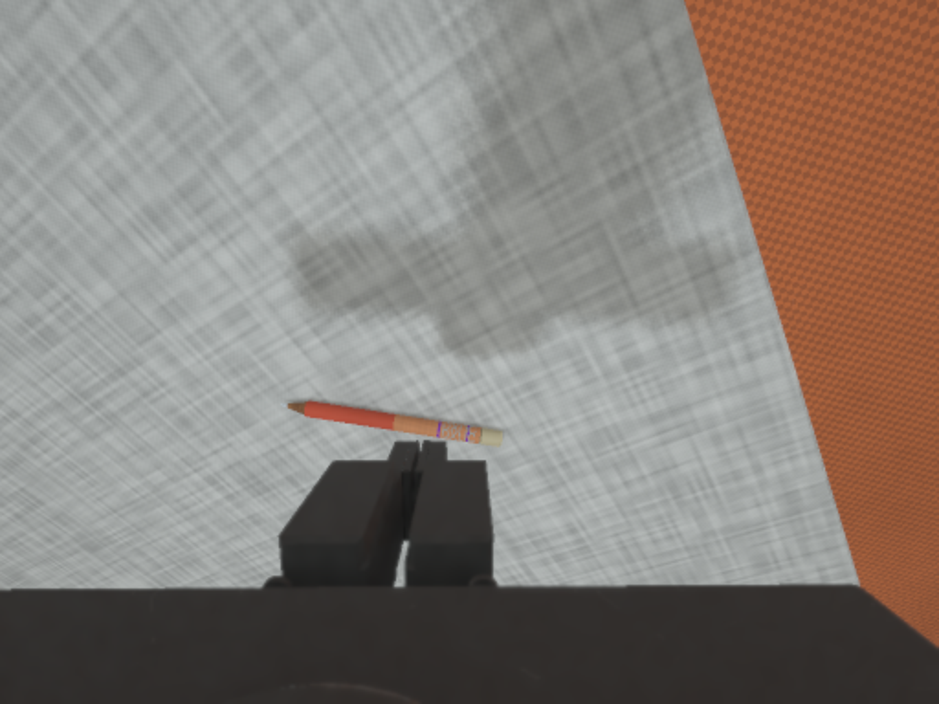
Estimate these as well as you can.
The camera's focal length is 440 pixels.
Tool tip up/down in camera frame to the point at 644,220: up
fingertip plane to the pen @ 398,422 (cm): 10.0
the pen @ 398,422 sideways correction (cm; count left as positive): +2.3
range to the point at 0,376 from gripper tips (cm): 28.5
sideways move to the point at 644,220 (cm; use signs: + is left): -9.0
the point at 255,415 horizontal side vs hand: left
